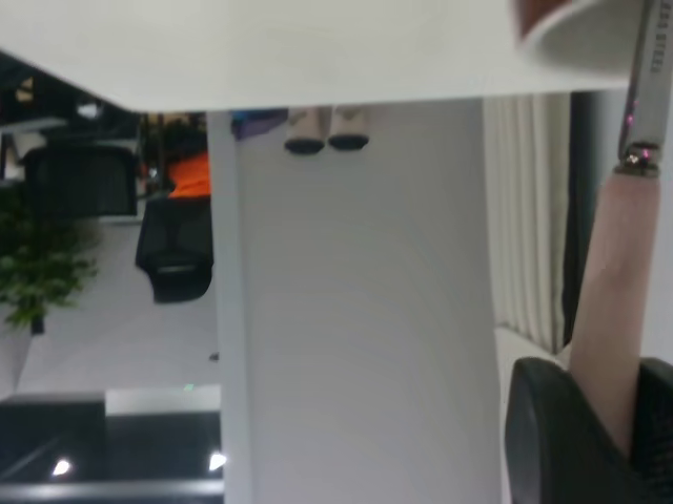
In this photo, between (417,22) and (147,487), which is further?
(147,487)

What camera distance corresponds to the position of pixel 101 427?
3.838 metres

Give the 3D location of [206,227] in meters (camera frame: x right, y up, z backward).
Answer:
(-0.611, 0.145, -2.875)

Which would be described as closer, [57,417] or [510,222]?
[510,222]

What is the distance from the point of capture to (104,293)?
3.791 metres

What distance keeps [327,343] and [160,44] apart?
44.12 inches

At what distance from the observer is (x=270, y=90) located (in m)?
0.522

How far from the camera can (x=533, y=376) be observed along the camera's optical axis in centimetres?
11.6

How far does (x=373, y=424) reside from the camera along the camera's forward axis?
1.452 m

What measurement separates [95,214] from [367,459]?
1.637m

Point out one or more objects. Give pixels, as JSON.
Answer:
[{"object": "pink spoon handle", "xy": [618, 303]}]

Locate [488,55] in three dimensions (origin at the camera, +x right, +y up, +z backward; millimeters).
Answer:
(97, 138, -436)

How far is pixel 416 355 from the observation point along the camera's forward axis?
1424 millimetres

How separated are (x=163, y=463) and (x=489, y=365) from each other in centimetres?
288.1

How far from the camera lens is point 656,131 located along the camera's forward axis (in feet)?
0.335

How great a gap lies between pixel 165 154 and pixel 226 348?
1.569 meters

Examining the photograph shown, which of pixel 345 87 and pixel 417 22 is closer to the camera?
pixel 417 22

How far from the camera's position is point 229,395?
1.514 meters
